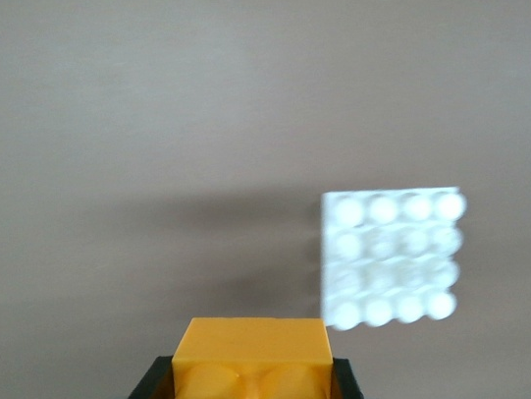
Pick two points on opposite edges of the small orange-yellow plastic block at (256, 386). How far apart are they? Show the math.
Physical size ≈ 5.7 cm
Endpoints: (175, 385), (330, 387)
Apparent size = sqrt((330 - 175)^2 + (387 - 385)^2) = 155 px
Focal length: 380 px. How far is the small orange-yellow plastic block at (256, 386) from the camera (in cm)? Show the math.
Distance = focal length * physical size / apparent size = 380 * 5.7 / 155 = 14.0 cm
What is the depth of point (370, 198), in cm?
33.4
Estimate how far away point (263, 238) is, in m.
0.341
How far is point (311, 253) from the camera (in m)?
0.353
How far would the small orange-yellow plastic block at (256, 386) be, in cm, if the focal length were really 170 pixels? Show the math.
Distance = focal length * physical size / apparent size = 170 * 5.7 / 155 = 6.3 cm
